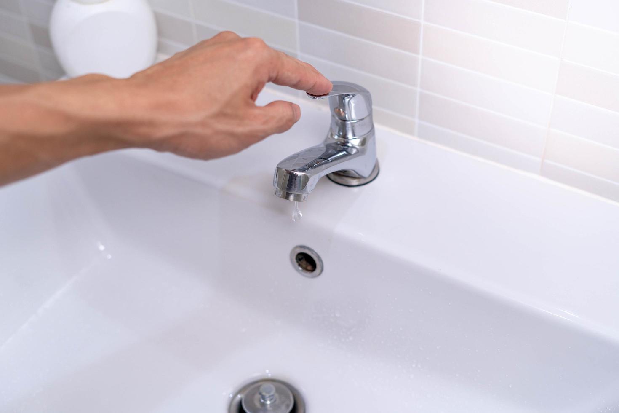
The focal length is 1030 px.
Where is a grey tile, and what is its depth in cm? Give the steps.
Location: (358, 54)
Edge pixels: (299, 35), (417, 72)
Size in pixels = √((417 − 299)² + (72 − 35)²) = 124 px
True size ≈ 11.8 cm
Distance from the camera = focal length × true size ÷ size in pixels = 1030 × 11.8 ÷ 124 = 98.0 cm
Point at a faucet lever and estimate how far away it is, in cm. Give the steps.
Location: (348, 101)
Edge pixels: (308, 93), (371, 108)
Size in pixels = √((371 − 308)² + (108 − 93)²) = 65 px
True size ≈ 5.8 cm
Distance from the camera = focal length × true size ÷ size in pixels = 1030 × 5.8 ÷ 65 = 91.9 cm
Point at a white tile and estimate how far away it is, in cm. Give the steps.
Location: (490, 57)
Edge pixels: (423, 38), (556, 77)
Size in pixels = √((556 − 423)² + (77 − 38)²) = 139 px
True size ≈ 12.2 cm
Distance from the camera = focal length × true size ÷ size in pixels = 1030 × 12.2 ÷ 139 = 90.4 cm
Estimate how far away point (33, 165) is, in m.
0.744
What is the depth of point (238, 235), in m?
0.993
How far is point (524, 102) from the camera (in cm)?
92.1
